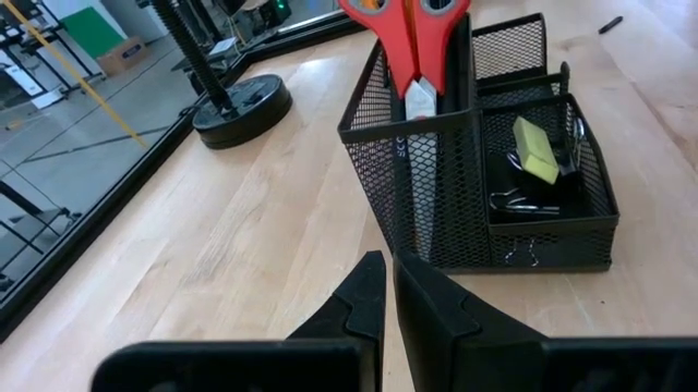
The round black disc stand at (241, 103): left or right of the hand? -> left
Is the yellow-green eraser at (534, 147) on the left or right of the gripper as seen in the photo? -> right
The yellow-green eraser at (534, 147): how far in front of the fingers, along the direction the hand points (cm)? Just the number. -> 9.8
